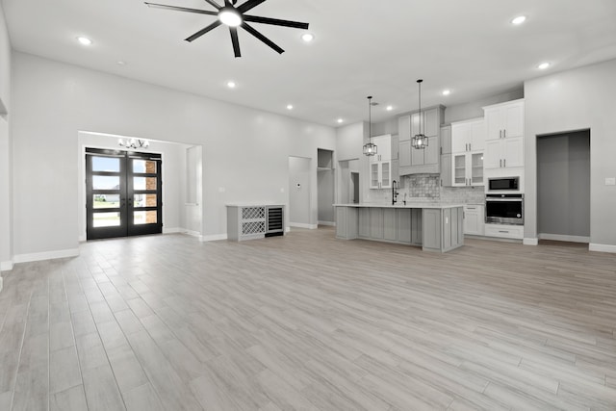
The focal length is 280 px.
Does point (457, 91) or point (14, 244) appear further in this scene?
point (457, 91)

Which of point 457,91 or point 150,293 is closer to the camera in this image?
point 150,293

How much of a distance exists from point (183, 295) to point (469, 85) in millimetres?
6881

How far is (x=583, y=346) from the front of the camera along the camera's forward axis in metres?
1.99

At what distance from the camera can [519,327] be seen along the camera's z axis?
2.26 m

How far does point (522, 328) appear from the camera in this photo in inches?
88.4

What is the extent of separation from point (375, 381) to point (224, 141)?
6708 millimetres

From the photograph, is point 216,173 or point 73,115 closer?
point 73,115

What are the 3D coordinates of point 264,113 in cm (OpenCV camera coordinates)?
(-124, -263, 802)

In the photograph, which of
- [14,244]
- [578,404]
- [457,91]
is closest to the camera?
[578,404]

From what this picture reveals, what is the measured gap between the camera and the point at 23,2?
3.51m

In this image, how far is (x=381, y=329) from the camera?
223 cm

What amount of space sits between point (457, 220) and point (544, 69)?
335cm

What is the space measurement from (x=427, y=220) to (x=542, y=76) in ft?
12.8

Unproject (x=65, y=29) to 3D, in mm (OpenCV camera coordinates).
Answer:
(-3490, -2539, 4070)

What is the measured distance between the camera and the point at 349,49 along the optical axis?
15.4 feet

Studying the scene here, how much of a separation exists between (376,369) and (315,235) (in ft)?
19.8

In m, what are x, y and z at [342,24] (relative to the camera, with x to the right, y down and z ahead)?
(0.48, -2.56, 3.99)

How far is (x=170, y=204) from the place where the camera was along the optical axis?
8.52m

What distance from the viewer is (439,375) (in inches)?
65.2

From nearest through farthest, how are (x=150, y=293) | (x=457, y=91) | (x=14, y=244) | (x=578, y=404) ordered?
(x=578, y=404)
(x=150, y=293)
(x=14, y=244)
(x=457, y=91)

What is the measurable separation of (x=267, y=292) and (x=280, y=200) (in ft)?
17.9

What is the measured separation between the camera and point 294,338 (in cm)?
211
